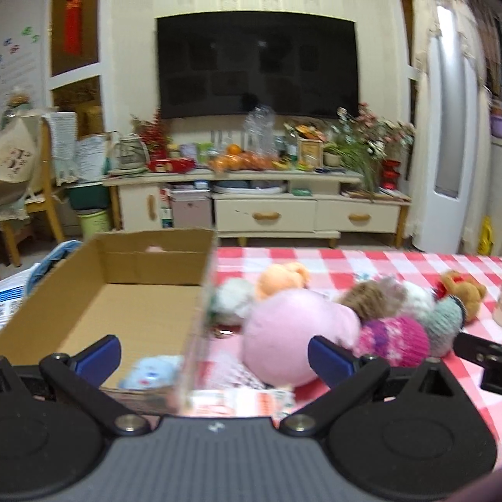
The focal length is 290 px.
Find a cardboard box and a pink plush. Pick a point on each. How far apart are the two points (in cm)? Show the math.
Cardboard box: pixel (130, 290), depth ≈ 44.8 cm
Pink plush: pixel (280, 326), depth ≈ 25.4 cm
Gap in the image plane ≈ 19.6 cm
Depth gap = 44.8 - 25.4 = 19.4 cm
Distance = √(gap in the image plane² + depth gap²) = √(19.6² + 19.4²) = 27.6 cm
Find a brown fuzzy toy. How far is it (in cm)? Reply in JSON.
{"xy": [366, 299], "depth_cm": 30.9}
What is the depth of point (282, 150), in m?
1.419
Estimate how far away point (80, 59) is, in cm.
124.7
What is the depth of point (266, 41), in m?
1.146
